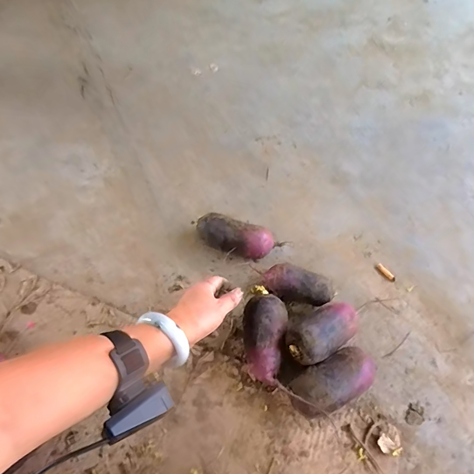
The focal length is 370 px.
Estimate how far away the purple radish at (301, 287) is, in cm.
59.4
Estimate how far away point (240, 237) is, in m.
0.60
